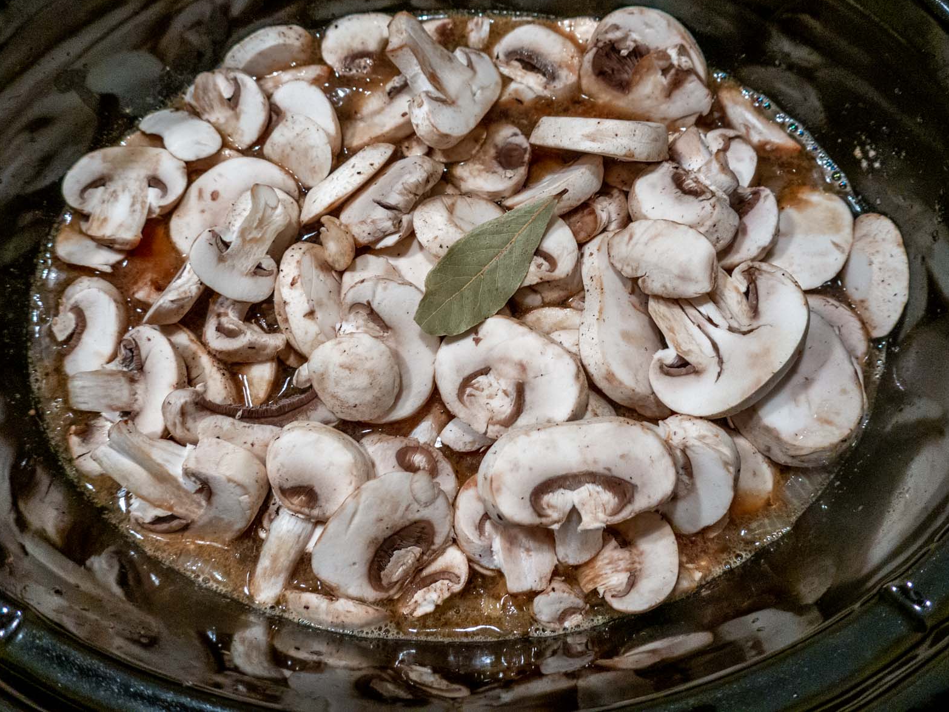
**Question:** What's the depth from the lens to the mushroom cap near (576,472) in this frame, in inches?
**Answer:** 11.9 inches

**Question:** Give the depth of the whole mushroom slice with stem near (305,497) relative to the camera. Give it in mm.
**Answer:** 321 millimeters

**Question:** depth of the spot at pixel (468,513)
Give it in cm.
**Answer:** 32.8 centimeters

